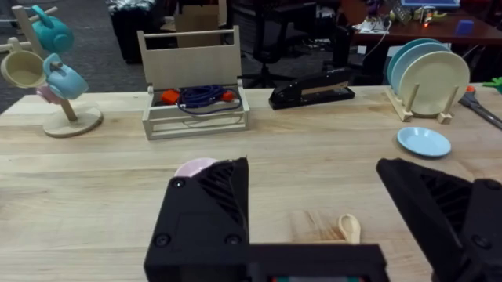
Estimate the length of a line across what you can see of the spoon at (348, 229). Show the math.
Real size: about 2.4 cm
Edges: (340, 229), (360, 229)
Apparent size = 360 - 340 = 20 px
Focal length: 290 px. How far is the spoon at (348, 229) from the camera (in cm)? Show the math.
Distance = focal length * real size / apparent size = 290 * 2.4 / 20 = 34.8 cm
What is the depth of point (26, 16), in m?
0.431
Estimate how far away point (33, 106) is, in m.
0.609
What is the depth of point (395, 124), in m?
0.526
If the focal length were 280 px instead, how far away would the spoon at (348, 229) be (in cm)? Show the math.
Distance = focal length * real size / apparent size = 280 * 2.4 / 20 = 33.6 cm
